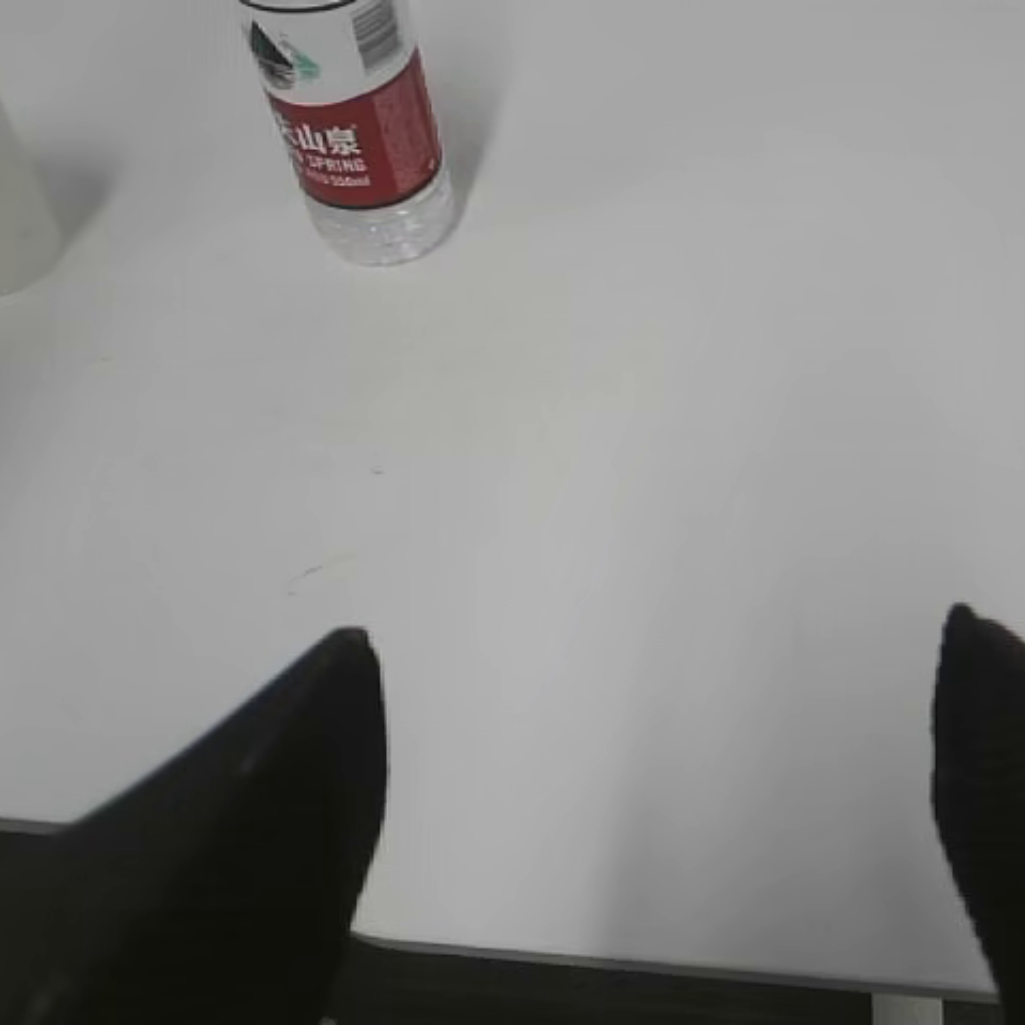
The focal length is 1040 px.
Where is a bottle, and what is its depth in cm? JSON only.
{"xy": [355, 129], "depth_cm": 41.1}
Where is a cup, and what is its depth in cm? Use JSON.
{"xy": [7, 203], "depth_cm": 44.1}
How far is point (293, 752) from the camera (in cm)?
9.4
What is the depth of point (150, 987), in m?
0.07
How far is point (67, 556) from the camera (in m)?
0.39
